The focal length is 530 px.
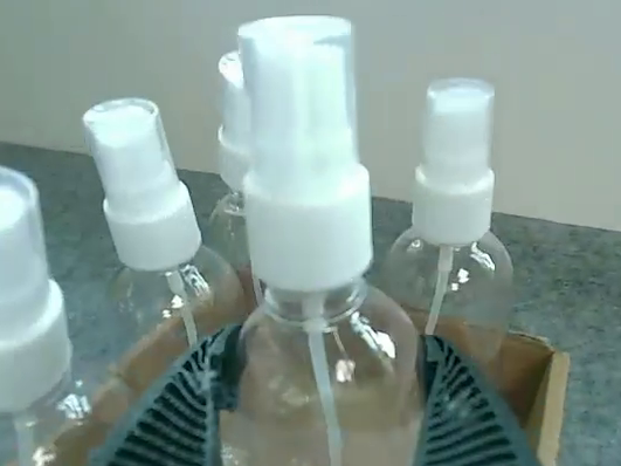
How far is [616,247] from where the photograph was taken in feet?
1.022

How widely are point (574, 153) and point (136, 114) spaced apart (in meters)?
0.280

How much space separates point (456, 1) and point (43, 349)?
29.2 centimetres

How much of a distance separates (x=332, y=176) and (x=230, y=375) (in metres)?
0.051

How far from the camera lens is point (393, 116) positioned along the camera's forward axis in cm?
35.7

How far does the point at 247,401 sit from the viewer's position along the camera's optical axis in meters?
0.108

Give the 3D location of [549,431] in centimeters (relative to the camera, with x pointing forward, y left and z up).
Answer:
(16.0, -7.4, -6.2)

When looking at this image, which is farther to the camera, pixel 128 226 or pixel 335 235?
pixel 128 226

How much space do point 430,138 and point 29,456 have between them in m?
0.118

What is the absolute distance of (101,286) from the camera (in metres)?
0.318

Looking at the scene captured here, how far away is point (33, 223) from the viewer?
0.293 ft

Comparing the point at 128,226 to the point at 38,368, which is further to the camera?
the point at 128,226

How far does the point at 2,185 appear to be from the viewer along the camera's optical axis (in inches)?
3.45

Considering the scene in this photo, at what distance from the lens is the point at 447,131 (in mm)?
137

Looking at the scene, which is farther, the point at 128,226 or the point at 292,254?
the point at 128,226

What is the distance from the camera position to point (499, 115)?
1.072 ft

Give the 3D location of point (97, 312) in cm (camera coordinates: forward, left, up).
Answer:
(29.8, 11.6, -4.3)
